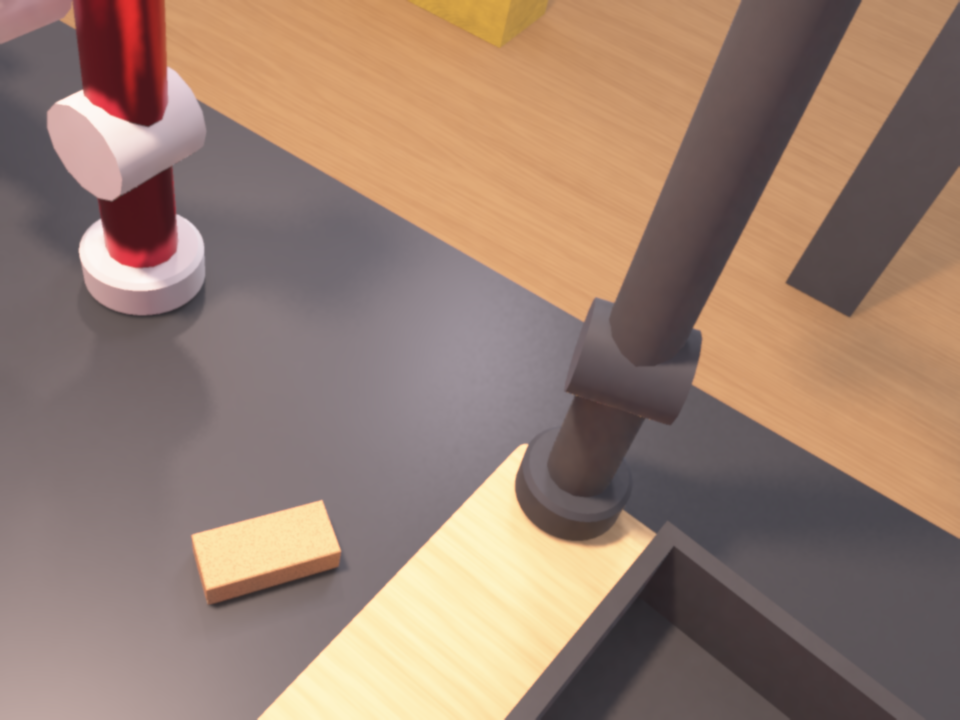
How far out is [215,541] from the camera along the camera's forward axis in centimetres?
59.2

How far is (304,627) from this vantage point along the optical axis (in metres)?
0.590

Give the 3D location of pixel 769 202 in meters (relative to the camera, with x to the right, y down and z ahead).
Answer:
(0.761, -0.414, 2.472)

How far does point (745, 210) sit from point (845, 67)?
287.9cm

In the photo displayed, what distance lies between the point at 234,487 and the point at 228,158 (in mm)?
348

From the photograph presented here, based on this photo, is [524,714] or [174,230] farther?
[174,230]

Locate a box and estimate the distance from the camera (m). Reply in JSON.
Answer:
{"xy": [265, 551], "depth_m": 0.594}

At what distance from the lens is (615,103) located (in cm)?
263.3

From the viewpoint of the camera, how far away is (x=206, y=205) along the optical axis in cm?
81.1

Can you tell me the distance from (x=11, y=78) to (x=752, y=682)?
81.2 cm

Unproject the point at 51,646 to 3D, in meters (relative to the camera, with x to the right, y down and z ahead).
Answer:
(-0.252, 0.169, 0.554)

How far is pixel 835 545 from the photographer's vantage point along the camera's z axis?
0.706 metres

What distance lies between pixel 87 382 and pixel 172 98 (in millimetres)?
211

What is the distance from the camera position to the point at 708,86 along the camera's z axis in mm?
438

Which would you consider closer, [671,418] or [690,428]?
[671,418]

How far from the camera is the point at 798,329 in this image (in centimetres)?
217.9

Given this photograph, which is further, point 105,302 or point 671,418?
point 105,302

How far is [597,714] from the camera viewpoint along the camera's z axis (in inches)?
23.07
